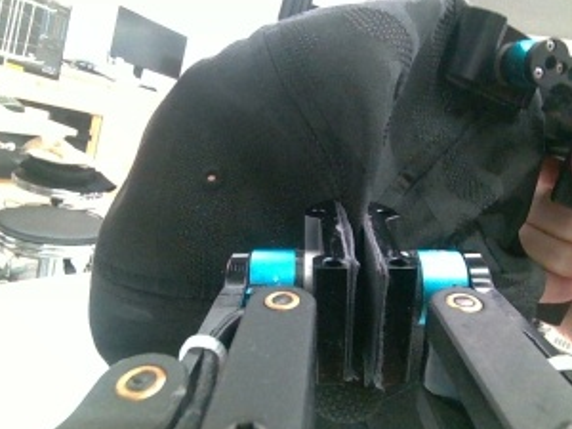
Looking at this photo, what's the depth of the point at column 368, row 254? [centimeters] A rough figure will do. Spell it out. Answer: nine centimetres
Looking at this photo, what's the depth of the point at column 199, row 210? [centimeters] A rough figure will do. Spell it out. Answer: twelve centimetres
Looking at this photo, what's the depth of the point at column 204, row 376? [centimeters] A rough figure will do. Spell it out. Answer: six centimetres
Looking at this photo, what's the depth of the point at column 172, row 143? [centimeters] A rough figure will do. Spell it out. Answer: eleven centimetres
